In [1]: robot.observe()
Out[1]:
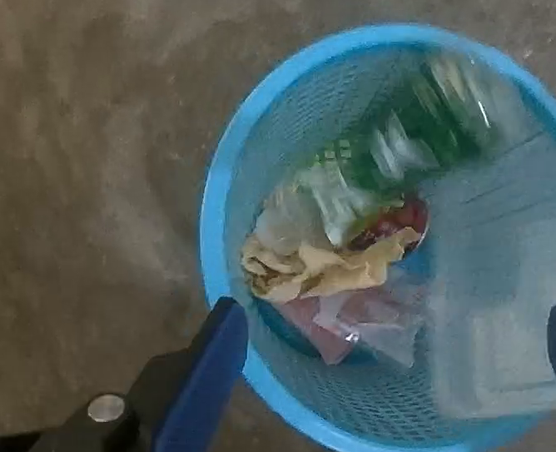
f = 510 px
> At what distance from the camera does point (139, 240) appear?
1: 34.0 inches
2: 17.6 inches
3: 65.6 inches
2
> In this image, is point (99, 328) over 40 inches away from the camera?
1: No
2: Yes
1
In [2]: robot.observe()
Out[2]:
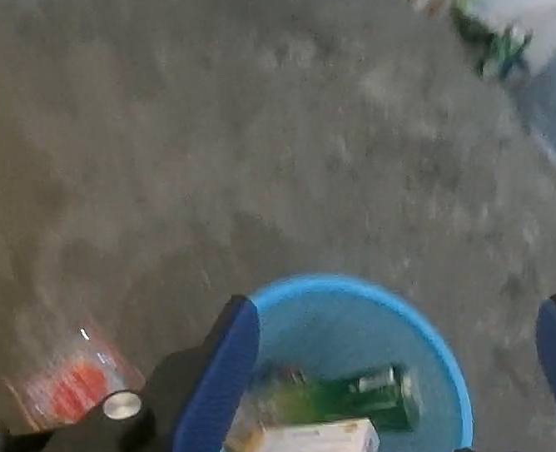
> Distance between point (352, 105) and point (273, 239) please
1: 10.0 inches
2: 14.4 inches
2
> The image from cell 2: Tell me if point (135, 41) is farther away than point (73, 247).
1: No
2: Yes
2
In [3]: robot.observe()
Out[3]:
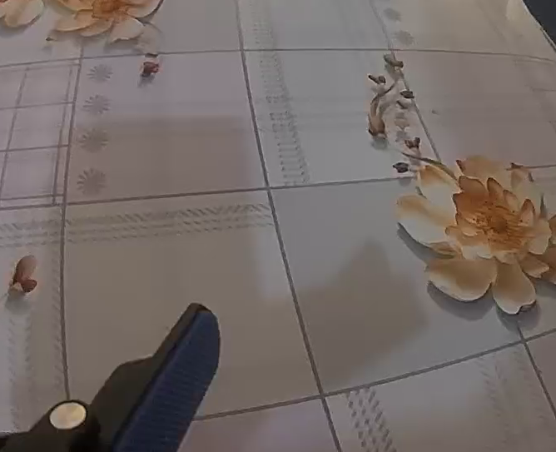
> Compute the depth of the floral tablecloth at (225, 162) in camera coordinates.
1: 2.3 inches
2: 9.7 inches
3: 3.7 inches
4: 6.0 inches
2
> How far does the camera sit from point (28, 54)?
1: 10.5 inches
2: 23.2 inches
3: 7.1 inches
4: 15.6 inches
1
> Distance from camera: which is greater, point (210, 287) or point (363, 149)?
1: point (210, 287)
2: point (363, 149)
2
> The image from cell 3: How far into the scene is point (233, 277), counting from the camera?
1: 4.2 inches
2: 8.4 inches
2
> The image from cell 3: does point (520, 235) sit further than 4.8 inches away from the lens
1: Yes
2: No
1
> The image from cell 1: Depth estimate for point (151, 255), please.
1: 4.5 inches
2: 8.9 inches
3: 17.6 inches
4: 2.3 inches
3
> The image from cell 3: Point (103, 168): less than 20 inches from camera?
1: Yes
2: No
1
